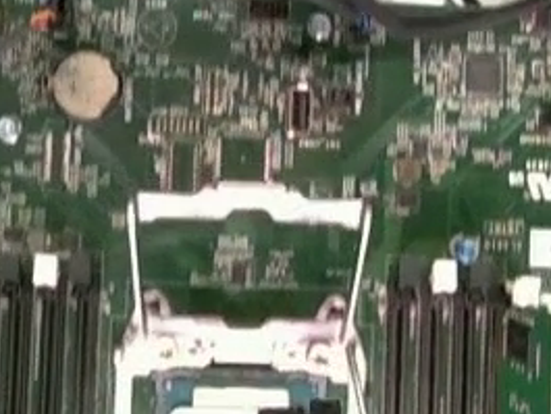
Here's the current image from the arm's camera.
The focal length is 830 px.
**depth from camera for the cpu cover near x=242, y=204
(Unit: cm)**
23.7 cm.

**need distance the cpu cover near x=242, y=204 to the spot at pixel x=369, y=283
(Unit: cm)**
5.0 cm.

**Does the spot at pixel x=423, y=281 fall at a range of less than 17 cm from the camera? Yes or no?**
No.

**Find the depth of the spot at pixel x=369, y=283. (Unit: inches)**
10.2 in.

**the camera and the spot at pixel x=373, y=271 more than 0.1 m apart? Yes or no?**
Yes.

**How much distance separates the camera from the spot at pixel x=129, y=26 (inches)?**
9.8 in.

